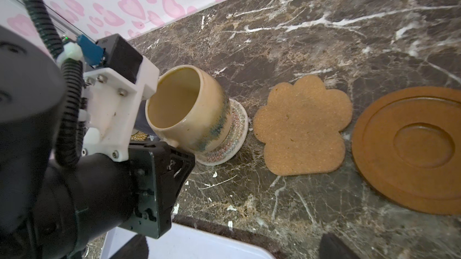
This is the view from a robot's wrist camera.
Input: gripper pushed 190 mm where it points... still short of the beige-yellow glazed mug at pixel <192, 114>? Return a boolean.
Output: false
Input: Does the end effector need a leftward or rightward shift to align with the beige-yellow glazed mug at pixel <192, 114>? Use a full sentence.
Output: For alignment with the beige-yellow glazed mug at pixel <192, 114>, the direction of travel is left.
